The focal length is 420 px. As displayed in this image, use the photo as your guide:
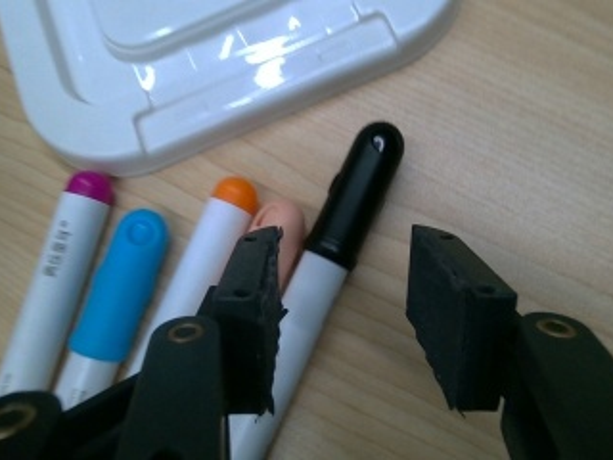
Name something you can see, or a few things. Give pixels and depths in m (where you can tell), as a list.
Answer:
- blue-capped (119, 288): 0.129 m
- orange-capped (217, 246): 0.129 m
- purple-capped marker (62, 263): 0.133 m
- peach-tipped (282, 225)
- black-capped marker (351, 206): 0.124 m

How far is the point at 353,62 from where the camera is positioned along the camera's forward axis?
0.141 m

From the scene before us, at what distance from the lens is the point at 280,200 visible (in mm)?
131

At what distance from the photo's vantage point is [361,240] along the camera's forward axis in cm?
12.6

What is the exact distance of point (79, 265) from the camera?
0.447ft

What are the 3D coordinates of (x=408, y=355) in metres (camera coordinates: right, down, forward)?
(0.031, 0.039, 0.127)

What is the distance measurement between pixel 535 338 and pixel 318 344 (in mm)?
76

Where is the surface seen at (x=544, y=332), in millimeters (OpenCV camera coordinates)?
(39, 17, 67)

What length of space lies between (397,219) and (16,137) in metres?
0.149

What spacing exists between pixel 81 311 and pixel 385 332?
0.331ft

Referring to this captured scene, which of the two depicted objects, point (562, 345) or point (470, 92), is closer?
point (562, 345)

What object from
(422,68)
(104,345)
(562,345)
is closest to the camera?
(562,345)

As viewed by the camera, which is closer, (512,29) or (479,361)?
(479,361)

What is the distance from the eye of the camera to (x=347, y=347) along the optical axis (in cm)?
13.0

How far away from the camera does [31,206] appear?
0.509 ft

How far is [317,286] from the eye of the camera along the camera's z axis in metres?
0.122

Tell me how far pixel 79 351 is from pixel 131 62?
102mm

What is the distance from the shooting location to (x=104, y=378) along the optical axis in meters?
0.127
